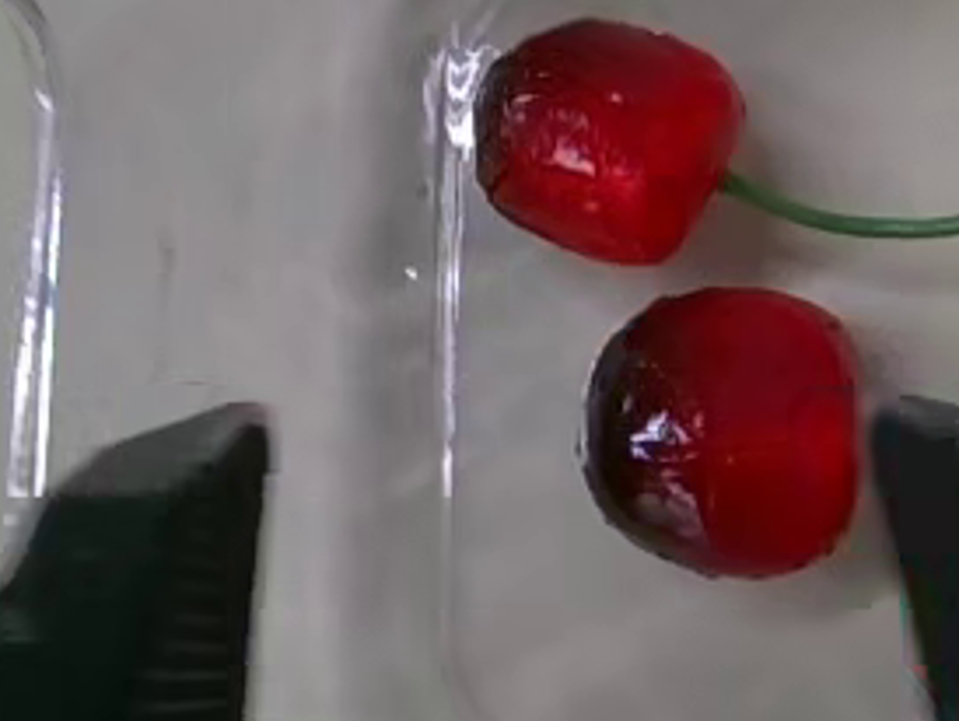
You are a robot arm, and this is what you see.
Wider than 4 centimetres? I mean the red cherry located at (x=610, y=120). Answer in JSON.
Answer:
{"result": false}
The red cherry located at (x=610, y=120) is how far from the camera (cm)? A rough figure will do. Answer in JSON.
Answer:
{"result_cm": 14}
